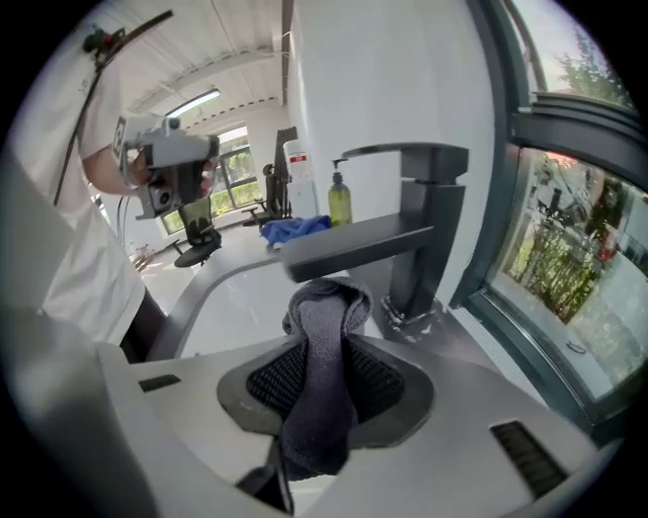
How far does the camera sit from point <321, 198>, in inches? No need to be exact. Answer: 57 inches.
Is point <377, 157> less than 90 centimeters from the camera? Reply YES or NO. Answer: YES.
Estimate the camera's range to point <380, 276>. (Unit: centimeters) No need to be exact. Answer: 25 centimeters.
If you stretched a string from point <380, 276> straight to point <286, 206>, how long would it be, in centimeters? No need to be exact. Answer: 217 centimeters.
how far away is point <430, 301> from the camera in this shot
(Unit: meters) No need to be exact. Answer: 0.16 meters.
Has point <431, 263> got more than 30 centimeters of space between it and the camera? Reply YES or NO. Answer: NO.
